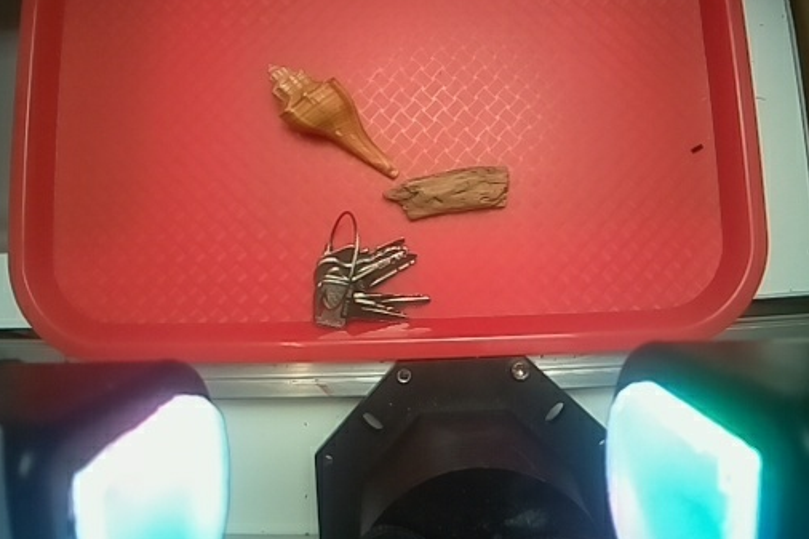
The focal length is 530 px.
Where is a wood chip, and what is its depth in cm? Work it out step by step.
Pixel: (474, 189)
Edges: (391, 201), (507, 184)
Size in pixels = √((507 - 391)² + (201 - 184)²) = 117 px
Real size ≈ 6.4 cm
Depth = focal length · real size / size in pixels = 530 · 6.4 / 117 = 29.0 cm
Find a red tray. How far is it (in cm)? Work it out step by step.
Pixel: (518, 5)
Edges: (17, 105), (749, 81)
Size in pixels = √((749 - 17)² + (105 - 81)²) = 732 px
Real size ≈ 40.9 cm
Depth = focal length · real size / size in pixels = 530 · 40.9 / 732 = 29.6 cm
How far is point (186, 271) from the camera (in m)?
0.290
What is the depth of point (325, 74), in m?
0.300
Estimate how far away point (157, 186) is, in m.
0.295
